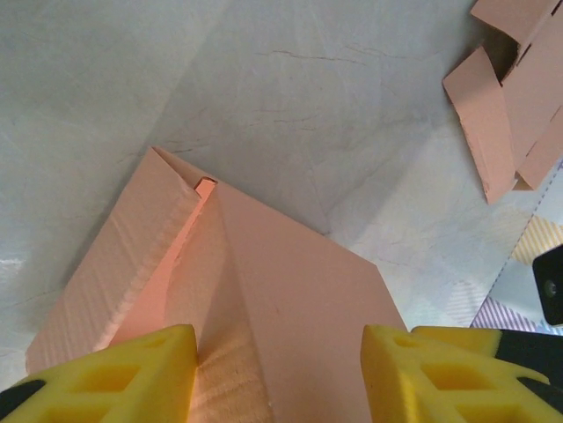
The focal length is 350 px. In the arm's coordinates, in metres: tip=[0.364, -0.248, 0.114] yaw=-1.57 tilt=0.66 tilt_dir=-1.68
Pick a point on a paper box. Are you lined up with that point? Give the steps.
Paper box: pixel (284, 356)
Where the gripper would land if lowered straight down: (279, 343)
Offset right in the image ~ -0.001 m
Offset up in the image ~ -0.001 m
Image right, in the arm's axes = (cos(yaw), sin(yaw)) = (cos(-1.57), sin(-1.57)) = (0.001, -1.000)
Image up, in the arm's axes = (-sin(yaw), cos(yaw)) = (1.000, 0.001)
Move = offset right * image right + offset up * image up = -0.001 * (0.001, -1.000) + (-0.001) * (1.000, 0.001) = (-0.001, 0.001) m
Goal = tip + move = (0.364, -0.248) + (-0.001, 0.001) = (0.363, -0.247) m
Length of the move = sqrt((-0.001)**2 + 0.001**2) = 0.001 m
Lined up (within 0.02 m)? 0.001 < 0.02, so yes
